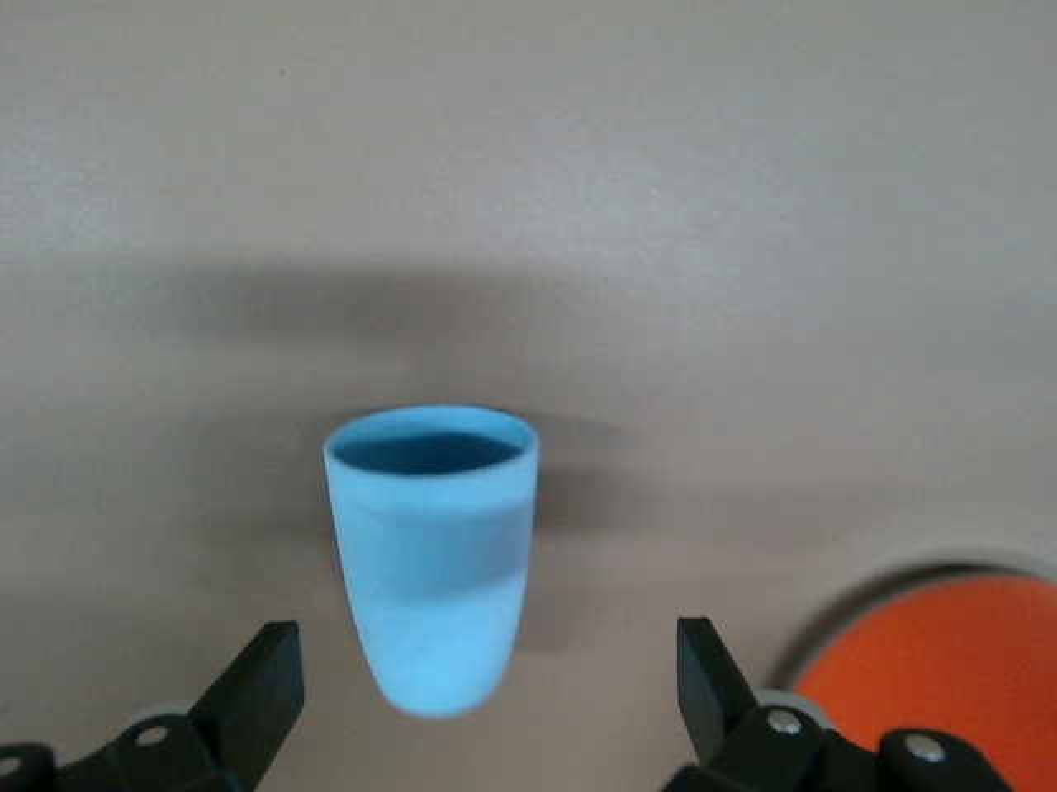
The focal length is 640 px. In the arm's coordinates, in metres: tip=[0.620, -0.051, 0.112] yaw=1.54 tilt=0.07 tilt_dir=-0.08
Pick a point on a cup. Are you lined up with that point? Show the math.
Cup: at (433, 555)
Spot straight below the gripper: (500, 536)
Error right in the image ≈ -0.023 m
Error up in the image ≈ -0.003 m
Image right, in the arm's axes = (cos(yaw), sin(yaw)) = (cos(1.54), sin(1.54)) = (0.031, 1.000)
Image up, in the arm's axes = (-sin(yaw), cos(yaw)) = (-1.000, 0.031)
Move = error right * image right + error up * image up = -0.023 * (0.031, 1.000) + (-0.003) * (-1.000, 0.031) = (0.002, -0.023) m
Goal = tip + move = (0.620, -0.051) + (0.002, -0.023) = (0.622, -0.074) m
Distance to move = sqrt(0.002^2 + (-0.023)^2) = 0.023 m
Lined up (within 0.02 m)? 0.023 >= 0.02, so no
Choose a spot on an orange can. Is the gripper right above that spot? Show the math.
Orange can: at (935, 644)
Spot straight below the gripper: (500, 536)
Error right in the image ≈ 0.167 m
Error up in the image ≈ -0.054 m
Image right, in the arm's axes = (cos(yaw), sin(yaw)) = (cos(1.54), sin(1.54)) = (0.031, 1.000)
Image up, in the arm's axes = (-sin(yaw), cos(yaw)) = (-1.000, 0.031)
Move = error right * image right + error up * image up = 0.167 * (0.031, 1.000) + (-0.054) * (-1.000, 0.031) = (0.059, 0.165) m
Goal = tip + move = (0.620, -0.051) + (0.059, 0.165) = (0.679, 0.114) m
Distance to move = sqrt(0.059^2 + 0.165^2) = 0.175 m
Lined up (within 0.02 m)? 0.175 >= 0.02, so no
